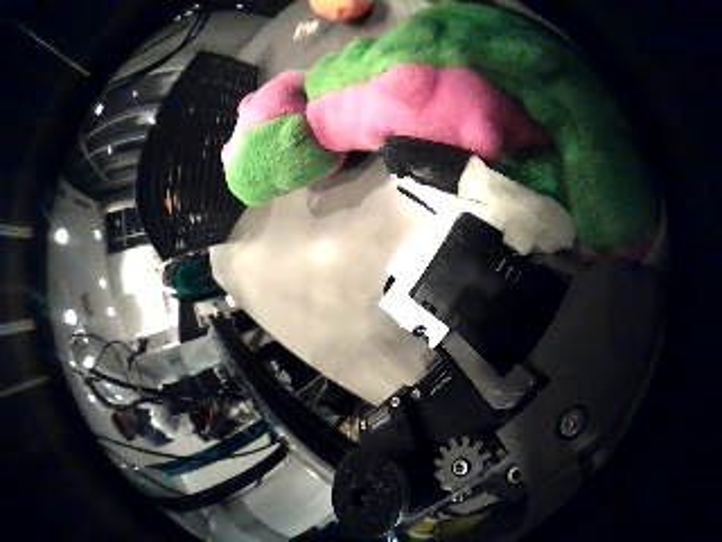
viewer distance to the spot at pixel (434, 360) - 8.8 cm
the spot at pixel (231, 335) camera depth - 35.3 cm
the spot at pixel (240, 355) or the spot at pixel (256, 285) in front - The spot at pixel (256, 285)
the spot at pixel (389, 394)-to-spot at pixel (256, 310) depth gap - 13.1 cm
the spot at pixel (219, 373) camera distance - 37.7 cm
